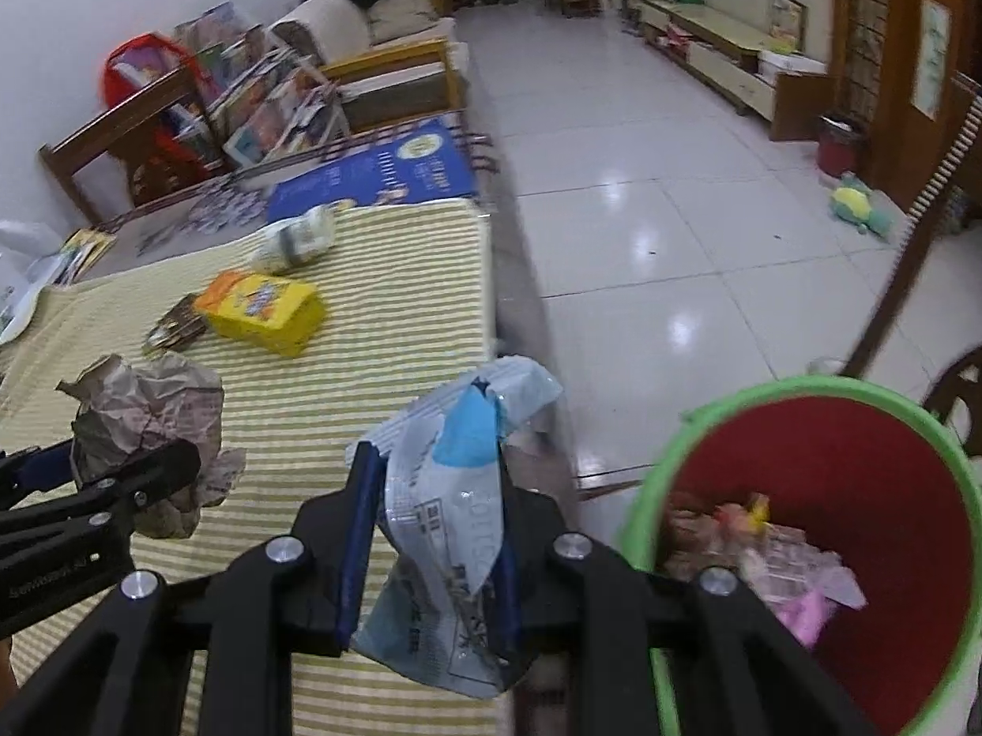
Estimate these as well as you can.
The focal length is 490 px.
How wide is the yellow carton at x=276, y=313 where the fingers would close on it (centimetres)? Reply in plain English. Side to side, the width of the yellow carton at x=276, y=313 is about 6.3 cm.
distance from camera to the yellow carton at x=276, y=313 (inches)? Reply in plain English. The distance from the camera to the yellow carton at x=276, y=313 is 15.4 in.
